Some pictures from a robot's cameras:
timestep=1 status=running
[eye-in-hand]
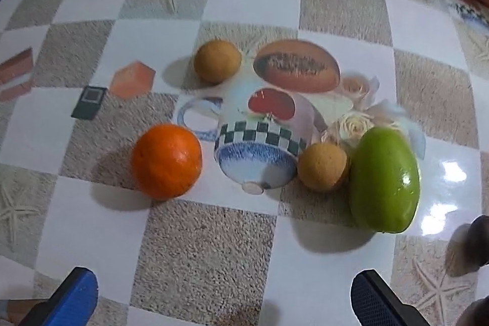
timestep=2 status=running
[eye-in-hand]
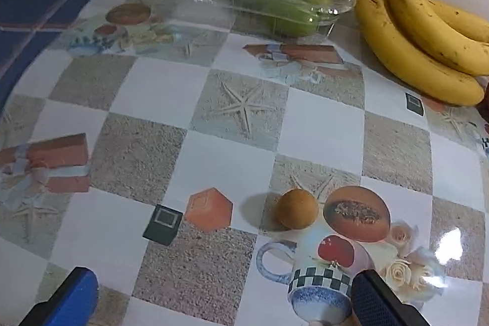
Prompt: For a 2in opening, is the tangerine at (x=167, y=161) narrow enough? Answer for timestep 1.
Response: Yes.

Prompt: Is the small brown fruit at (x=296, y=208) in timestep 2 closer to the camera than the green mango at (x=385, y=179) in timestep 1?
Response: No.

